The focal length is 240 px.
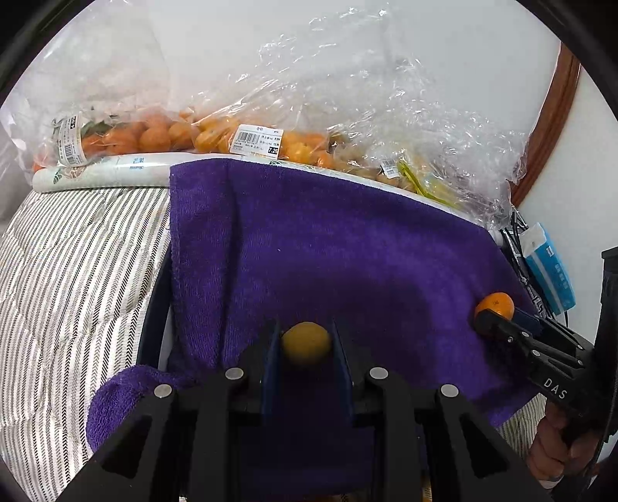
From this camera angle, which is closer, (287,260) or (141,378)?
(141,378)

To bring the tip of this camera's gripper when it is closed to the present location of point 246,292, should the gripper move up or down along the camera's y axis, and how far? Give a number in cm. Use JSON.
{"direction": "up", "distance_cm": 2.0}

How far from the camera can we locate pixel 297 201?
188 mm

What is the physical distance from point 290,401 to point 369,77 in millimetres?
345

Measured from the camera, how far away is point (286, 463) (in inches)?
3.32

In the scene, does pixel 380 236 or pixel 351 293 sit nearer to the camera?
pixel 351 293

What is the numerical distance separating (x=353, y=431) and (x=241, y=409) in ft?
0.243

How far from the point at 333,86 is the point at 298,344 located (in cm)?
28.5

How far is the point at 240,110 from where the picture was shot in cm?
22.6

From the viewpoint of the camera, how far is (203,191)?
0.139m

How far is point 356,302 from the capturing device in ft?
0.512

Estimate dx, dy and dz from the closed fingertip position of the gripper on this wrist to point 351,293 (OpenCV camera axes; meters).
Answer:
(0.033, -0.017, 0.029)

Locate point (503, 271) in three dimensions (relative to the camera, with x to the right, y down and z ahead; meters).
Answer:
(0.238, 0.005, 0.208)

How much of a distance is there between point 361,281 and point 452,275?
0.375 feet

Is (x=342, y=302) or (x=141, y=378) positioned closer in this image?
(x=141, y=378)

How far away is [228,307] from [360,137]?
24.7cm

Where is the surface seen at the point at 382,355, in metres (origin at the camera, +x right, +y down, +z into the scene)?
(0.049, 0.055, 0.135)

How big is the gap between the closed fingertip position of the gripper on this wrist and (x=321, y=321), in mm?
15

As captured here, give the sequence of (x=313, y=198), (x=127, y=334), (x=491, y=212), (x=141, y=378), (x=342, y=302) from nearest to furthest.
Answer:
(x=141, y=378) → (x=127, y=334) → (x=342, y=302) → (x=313, y=198) → (x=491, y=212)

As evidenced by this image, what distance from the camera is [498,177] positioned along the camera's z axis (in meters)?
0.242

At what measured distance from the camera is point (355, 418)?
2.45 inches

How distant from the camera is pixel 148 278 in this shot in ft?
0.432

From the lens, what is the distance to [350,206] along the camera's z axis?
0.201 metres

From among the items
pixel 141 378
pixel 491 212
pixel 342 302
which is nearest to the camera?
pixel 141 378

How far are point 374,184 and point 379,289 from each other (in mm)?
107

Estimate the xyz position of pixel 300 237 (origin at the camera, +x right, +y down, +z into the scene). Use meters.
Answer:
(-0.002, -0.023, 0.181)

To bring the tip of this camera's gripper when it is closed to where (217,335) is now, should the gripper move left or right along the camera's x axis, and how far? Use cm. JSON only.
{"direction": "left", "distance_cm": 4.4}
